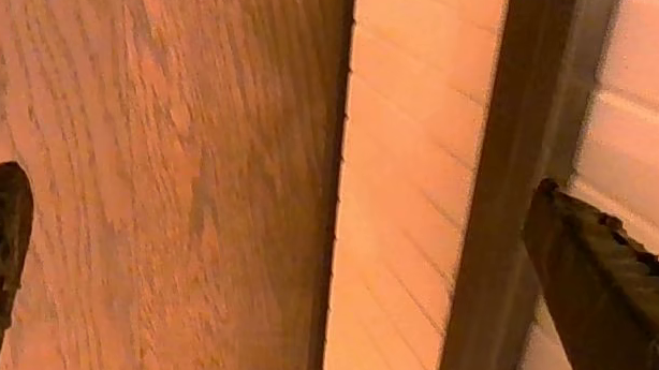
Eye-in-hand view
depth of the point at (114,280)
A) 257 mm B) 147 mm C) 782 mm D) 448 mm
D
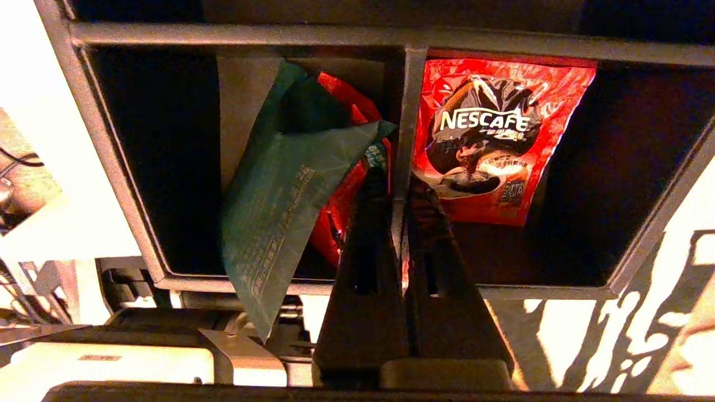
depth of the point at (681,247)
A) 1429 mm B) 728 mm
B
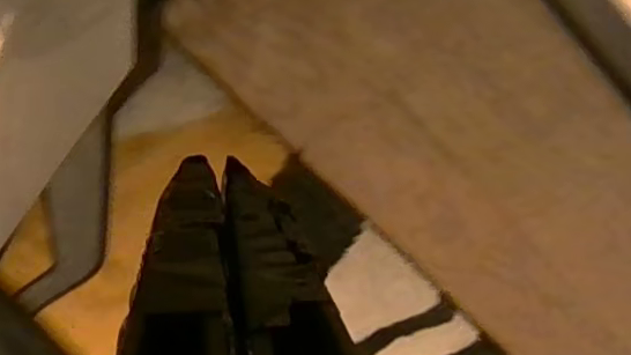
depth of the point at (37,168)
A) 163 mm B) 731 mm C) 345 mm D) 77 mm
C
